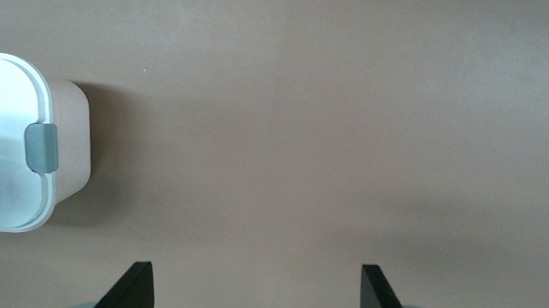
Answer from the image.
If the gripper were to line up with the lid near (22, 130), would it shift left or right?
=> left
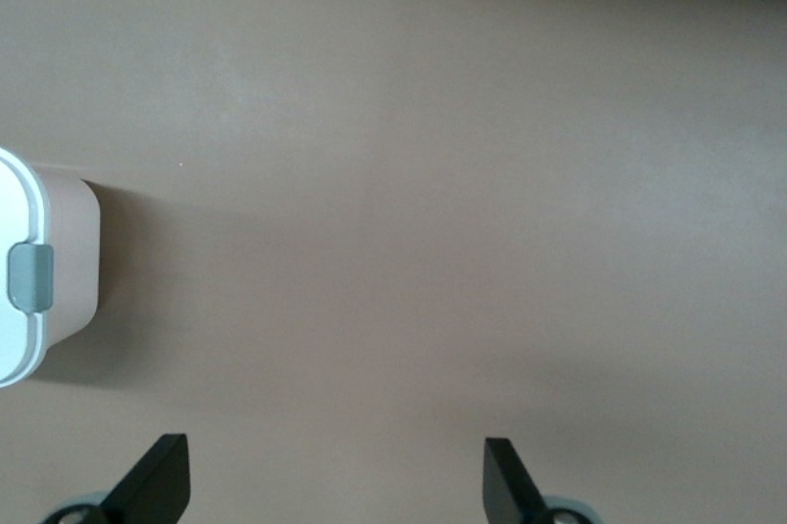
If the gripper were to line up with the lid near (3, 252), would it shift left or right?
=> left
